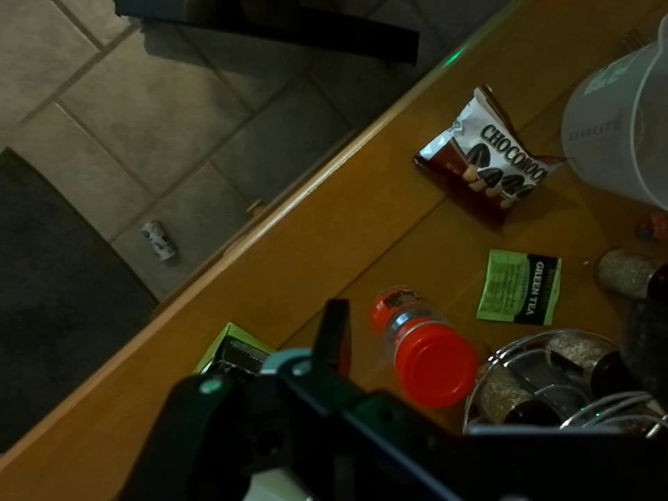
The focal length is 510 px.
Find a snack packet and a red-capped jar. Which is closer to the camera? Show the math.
Snack packet: at (477, 161), depth ≈ 41.9 cm
Red-capped jar: at (431, 352), depth ≈ 33.2 cm
Comparison: 33.2 < 41.9
Answer: red-capped jar
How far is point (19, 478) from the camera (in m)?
0.428
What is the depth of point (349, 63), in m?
1.274
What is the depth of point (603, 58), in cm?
44.8
